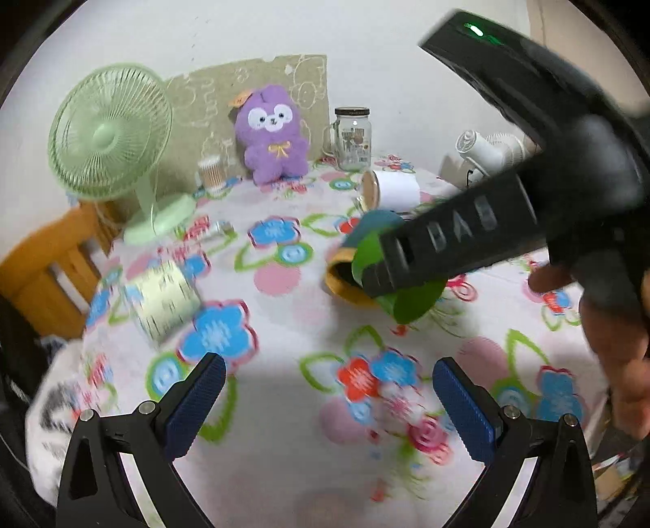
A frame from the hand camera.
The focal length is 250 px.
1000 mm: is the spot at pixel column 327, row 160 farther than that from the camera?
Nope
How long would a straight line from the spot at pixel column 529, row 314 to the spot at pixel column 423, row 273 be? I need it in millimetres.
About 256 mm, straight-line.
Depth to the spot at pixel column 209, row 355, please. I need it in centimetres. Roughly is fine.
Approximately 10 cm.
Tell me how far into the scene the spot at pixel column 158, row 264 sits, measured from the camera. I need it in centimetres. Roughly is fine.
Around 31 cm.
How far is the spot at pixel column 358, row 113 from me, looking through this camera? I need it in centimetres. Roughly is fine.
Its depth is about 41 cm.
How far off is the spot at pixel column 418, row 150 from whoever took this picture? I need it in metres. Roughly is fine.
Close to 0.69 m.
